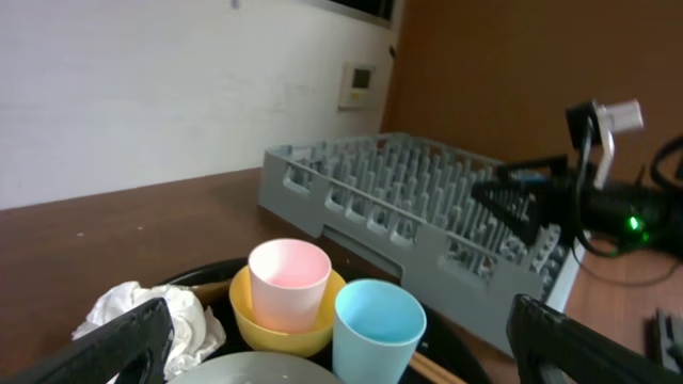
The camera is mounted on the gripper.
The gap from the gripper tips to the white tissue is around 0.261 m.
